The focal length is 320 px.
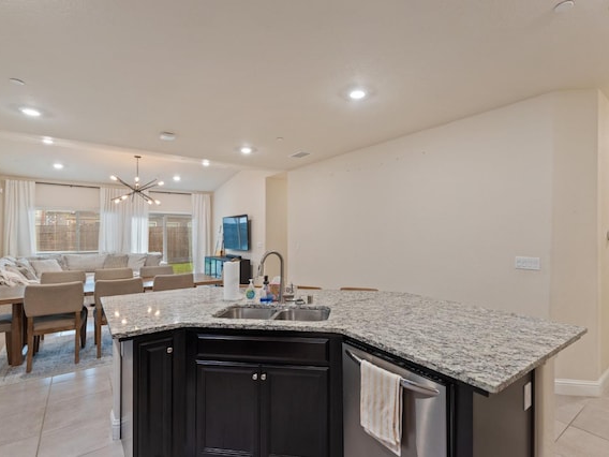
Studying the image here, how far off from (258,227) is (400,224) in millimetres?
3623

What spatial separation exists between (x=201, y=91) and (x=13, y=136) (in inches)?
113

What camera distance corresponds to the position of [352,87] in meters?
2.58

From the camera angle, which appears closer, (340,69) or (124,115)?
(340,69)

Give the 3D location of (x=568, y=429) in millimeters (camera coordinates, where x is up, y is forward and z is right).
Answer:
(-1432, 2188, 1883)

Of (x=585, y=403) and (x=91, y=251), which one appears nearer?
(x=585, y=403)

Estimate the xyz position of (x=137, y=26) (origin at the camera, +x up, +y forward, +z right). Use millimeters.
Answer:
(1152, 1864, -946)

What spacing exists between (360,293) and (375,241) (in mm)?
1655

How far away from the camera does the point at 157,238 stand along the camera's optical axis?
9.06m

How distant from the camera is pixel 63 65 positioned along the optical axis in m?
2.32

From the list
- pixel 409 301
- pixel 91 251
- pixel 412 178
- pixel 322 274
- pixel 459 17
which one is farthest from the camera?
pixel 91 251

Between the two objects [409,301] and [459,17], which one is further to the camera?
[409,301]

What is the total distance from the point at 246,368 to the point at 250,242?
5.39 metres

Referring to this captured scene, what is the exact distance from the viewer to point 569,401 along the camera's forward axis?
2.53 metres

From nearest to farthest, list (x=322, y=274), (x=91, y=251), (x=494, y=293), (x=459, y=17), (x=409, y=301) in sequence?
(x=459, y=17) < (x=409, y=301) < (x=494, y=293) < (x=322, y=274) < (x=91, y=251)

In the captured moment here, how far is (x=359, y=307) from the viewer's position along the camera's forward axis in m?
2.11

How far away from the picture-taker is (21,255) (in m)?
7.28

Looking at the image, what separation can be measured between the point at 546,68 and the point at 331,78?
5.07ft

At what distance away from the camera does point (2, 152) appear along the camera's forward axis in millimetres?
6015

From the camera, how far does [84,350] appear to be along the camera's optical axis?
3907 millimetres

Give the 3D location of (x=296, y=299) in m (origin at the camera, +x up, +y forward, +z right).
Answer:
(-0.51, 2.30, -0.05)

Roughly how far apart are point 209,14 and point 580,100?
2.91m

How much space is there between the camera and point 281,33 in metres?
1.91
